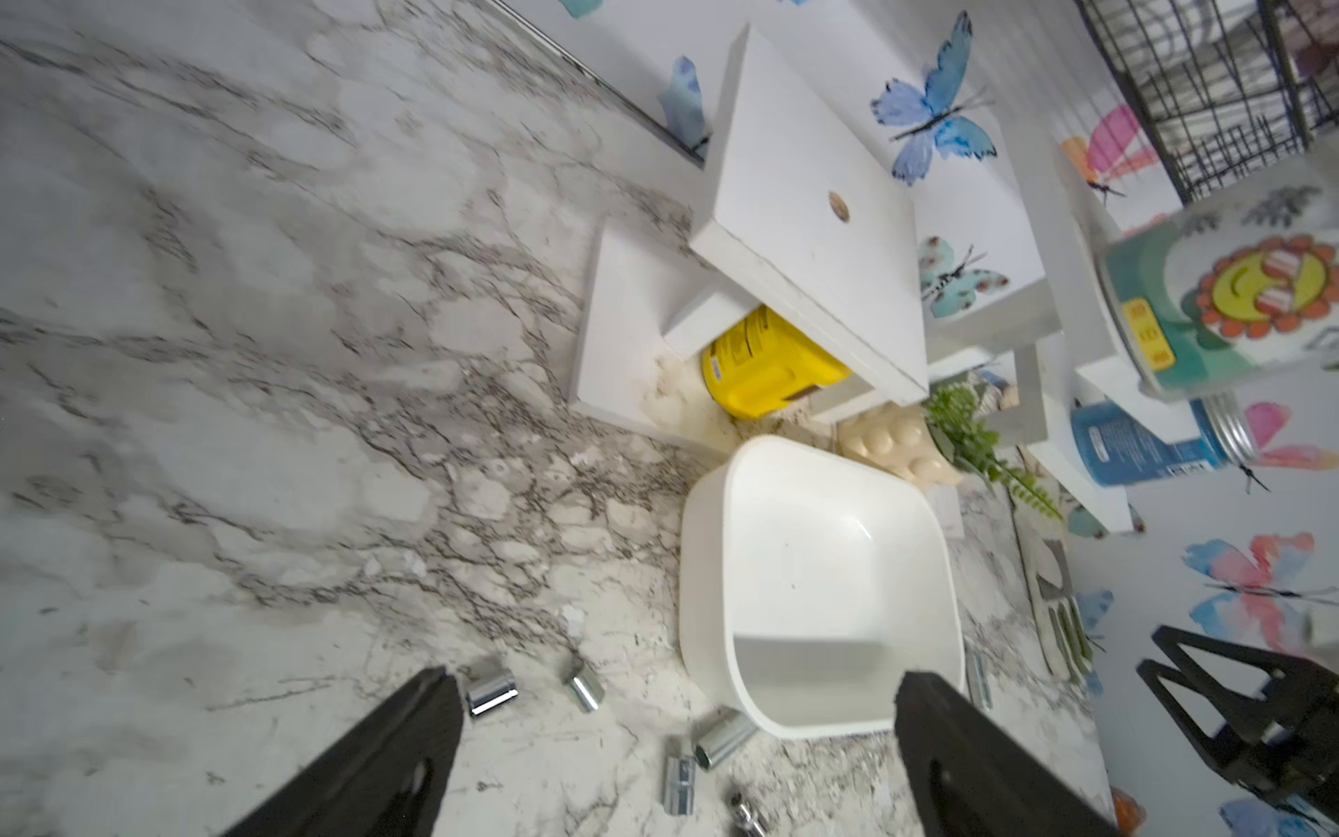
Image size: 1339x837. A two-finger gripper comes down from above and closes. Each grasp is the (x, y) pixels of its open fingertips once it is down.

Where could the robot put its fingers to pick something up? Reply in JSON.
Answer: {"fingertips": [[553, 720], [603, 658]]}

